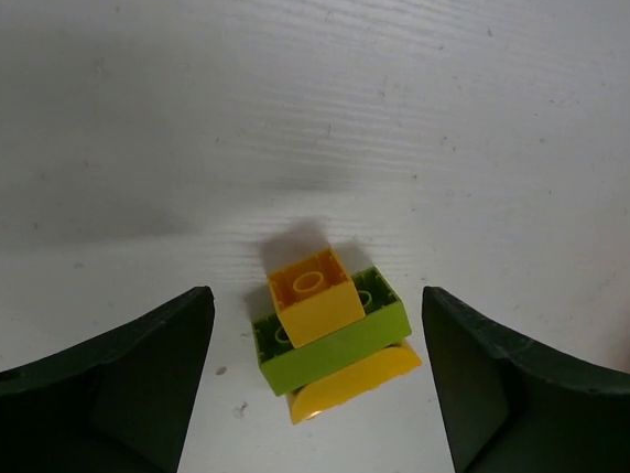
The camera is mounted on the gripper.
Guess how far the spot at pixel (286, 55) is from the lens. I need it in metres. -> It's 0.156 metres away.
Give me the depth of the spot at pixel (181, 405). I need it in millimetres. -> It's roughly 119 millimetres from the lens.
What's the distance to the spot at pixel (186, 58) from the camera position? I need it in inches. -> Depth: 5.9 inches.
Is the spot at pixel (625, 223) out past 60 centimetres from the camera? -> No
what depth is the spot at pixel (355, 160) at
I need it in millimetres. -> It's about 178 millimetres away.
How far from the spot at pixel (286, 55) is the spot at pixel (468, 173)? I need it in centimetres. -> ~9.5 centimetres
